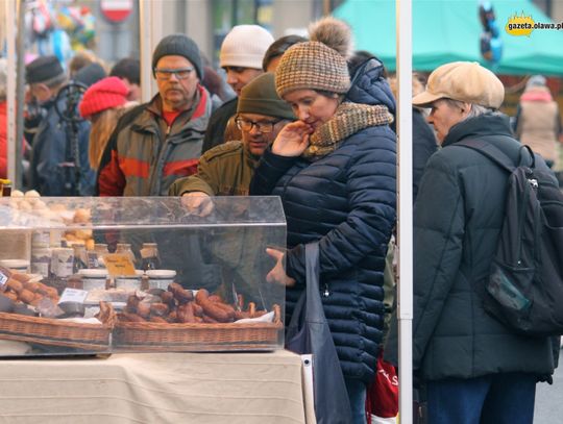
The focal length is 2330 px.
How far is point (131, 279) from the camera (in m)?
7.252
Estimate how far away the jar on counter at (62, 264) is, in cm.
723.2
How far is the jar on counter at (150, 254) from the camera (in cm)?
726.7
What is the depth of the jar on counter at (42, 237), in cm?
716.3
